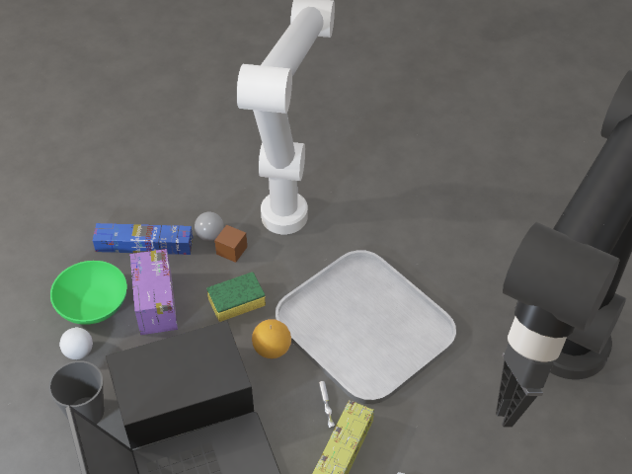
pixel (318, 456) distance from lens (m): 1.72
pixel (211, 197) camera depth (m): 2.09
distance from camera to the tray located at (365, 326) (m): 1.88
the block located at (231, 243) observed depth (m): 1.96
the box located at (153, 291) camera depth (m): 1.85
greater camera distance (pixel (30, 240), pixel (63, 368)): pixel (30, 240)
